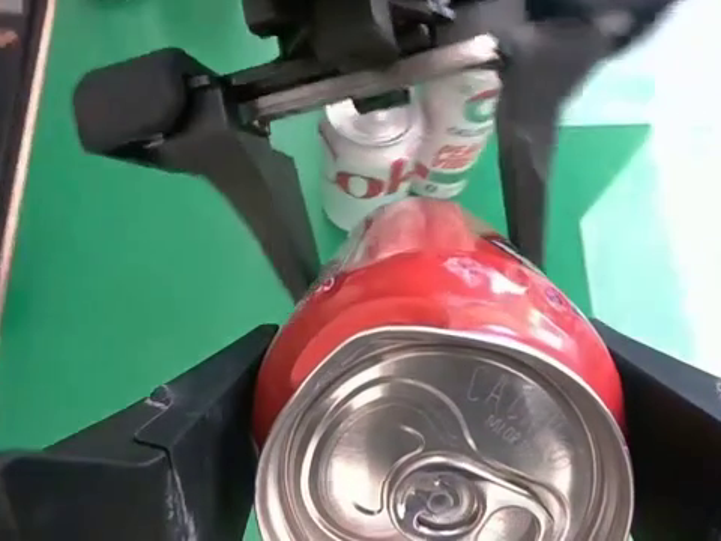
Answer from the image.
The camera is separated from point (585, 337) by eight centimetres.
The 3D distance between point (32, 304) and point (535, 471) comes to thirty-eight centimetres.
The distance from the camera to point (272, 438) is seven centimetres.
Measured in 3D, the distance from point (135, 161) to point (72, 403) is twenty-four centimetres.
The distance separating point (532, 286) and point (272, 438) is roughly five centimetres.
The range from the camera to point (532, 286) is eight centimetres.
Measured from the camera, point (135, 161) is seventeen centimetres away.
